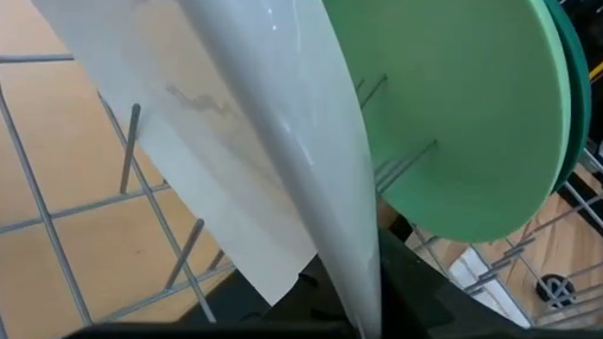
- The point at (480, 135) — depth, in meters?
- 0.263 m
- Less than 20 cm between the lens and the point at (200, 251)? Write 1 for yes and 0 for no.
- 0
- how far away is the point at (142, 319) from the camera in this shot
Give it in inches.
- 10.8 in
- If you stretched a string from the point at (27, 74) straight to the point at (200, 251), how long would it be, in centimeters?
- 21.9 cm
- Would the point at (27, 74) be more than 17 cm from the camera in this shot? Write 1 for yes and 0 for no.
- 1
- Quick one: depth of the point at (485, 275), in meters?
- 0.452 m
